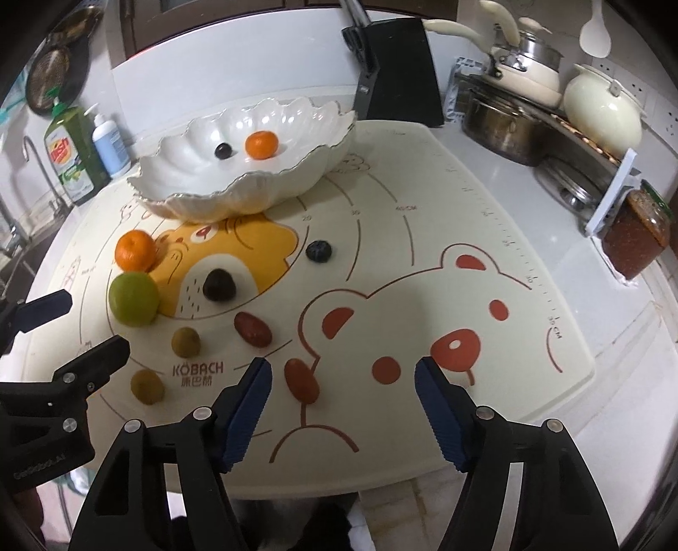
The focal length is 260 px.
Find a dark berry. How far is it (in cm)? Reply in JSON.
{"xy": [318, 251], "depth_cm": 20.8}
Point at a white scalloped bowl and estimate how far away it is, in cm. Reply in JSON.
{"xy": [182, 182], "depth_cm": 28.3}
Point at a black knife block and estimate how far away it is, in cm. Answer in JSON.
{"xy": [396, 83], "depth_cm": 33.7}
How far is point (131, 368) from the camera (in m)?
0.157
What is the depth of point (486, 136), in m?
0.374
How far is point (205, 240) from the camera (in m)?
0.236
